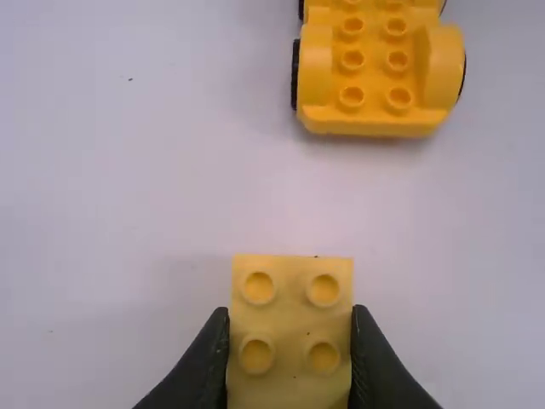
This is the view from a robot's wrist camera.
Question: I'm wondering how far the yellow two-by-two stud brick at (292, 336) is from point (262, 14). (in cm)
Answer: 14.9 centimetres

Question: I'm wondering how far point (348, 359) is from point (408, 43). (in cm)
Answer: 11.1 centimetres

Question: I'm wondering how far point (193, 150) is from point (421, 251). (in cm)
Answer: 9.9 centimetres

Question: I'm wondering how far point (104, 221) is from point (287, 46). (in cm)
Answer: 11.1 centimetres

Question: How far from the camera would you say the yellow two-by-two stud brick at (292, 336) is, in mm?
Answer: 85 millimetres

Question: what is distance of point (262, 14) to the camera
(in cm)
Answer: 16.1 centimetres

